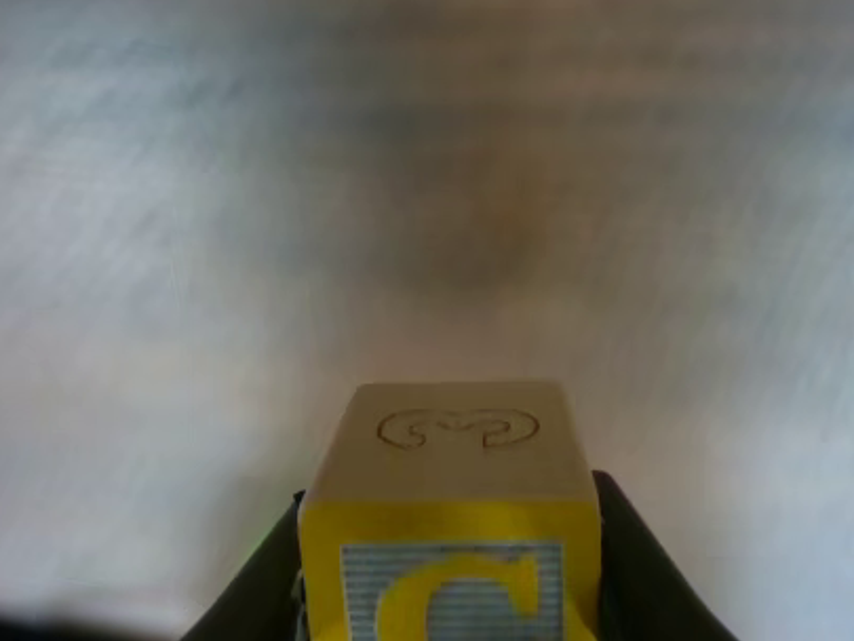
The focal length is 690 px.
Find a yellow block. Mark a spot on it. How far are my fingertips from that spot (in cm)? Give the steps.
Where the fingertips would meet: pixel (436, 526), depth ≈ 9.5 cm
Yellow block: pixel (448, 511), depth ≈ 7.0 cm
Forward = object depth - fingertip depth = 7.0 - 9.5 = -2.5 cm
Right of the fingertips ≈ 0.1 cm
Down from the fingertips ≈ -1.0 cm
Straight-line distance = sqrt(forward^2 + right^2 + down^2) = sqrt((-2.5)^2 + 0.1^2 + (-1.0)^2) = 2.7 cm
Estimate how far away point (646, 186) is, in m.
0.086
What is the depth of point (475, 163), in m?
0.088
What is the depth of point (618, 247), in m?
0.094
